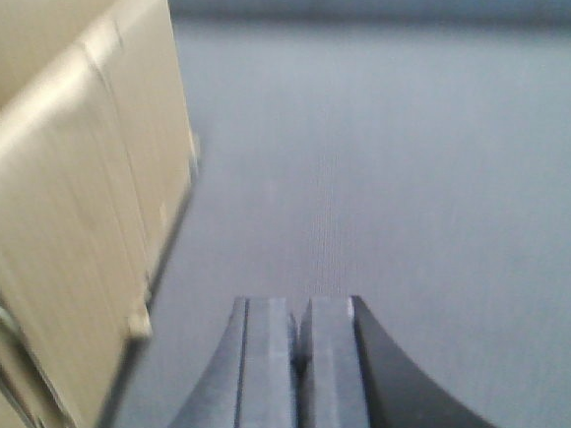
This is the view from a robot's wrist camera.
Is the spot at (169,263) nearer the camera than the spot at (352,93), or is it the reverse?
spot at (169,263)

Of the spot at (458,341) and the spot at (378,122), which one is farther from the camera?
spot at (378,122)

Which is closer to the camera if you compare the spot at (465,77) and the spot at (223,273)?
spot at (223,273)

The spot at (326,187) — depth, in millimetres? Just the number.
496

